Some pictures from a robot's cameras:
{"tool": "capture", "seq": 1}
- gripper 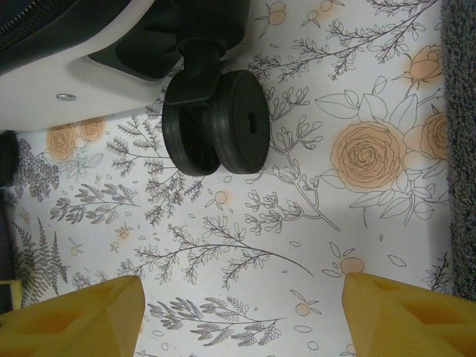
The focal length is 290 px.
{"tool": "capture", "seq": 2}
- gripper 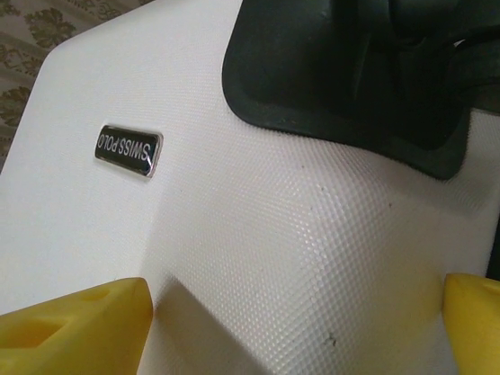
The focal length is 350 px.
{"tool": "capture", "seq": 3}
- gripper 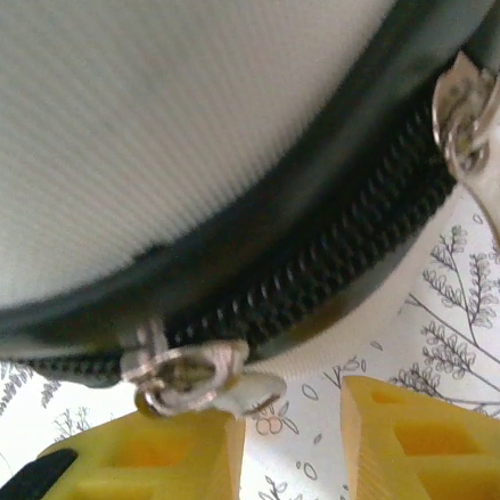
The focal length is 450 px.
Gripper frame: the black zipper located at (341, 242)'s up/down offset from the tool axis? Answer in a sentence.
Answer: You need 0.043 meters up.
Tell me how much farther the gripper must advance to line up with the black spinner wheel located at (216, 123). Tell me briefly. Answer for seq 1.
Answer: Around 0.069 meters to go.
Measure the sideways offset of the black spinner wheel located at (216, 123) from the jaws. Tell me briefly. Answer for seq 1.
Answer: Probably 0.012 meters to the left.
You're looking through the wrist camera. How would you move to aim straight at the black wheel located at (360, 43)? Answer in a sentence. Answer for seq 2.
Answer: Shift it 0.015 meters to the right and 0.062 meters up.
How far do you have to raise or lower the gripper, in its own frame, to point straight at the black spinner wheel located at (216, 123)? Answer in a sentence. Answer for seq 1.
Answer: I'd say 0.036 meters up.
